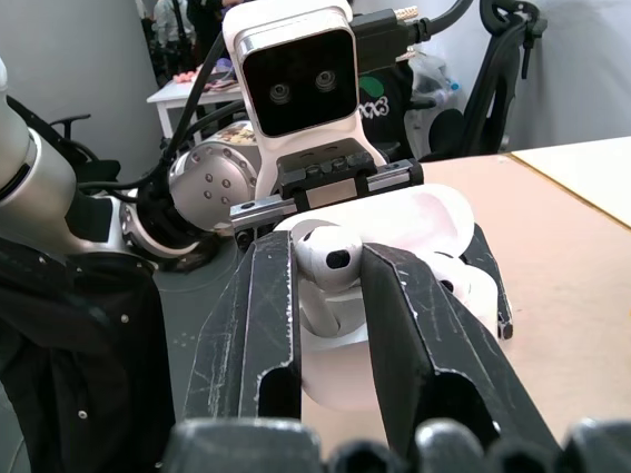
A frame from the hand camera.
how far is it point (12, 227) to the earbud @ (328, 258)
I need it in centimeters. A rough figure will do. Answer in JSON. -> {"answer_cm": 25}
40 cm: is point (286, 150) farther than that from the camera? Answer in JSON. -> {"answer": false}
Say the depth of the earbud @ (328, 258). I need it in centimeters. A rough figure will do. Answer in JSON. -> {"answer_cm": 10}
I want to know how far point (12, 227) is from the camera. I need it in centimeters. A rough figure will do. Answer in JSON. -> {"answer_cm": 26}
